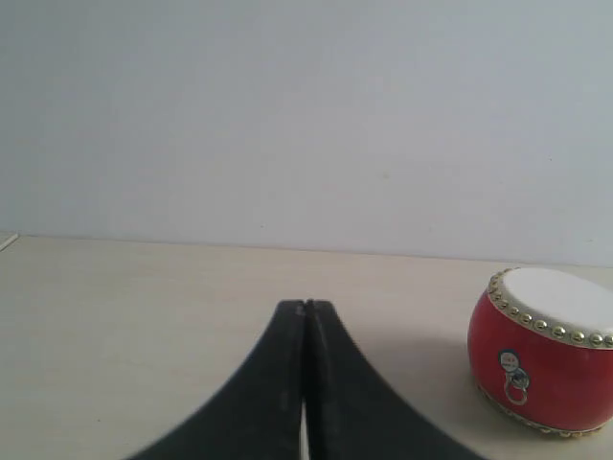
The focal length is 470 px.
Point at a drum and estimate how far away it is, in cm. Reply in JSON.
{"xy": [545, 350], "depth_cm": 37.6}
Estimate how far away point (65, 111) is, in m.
0.630
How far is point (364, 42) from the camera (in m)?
0.604
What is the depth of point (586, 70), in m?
0.626
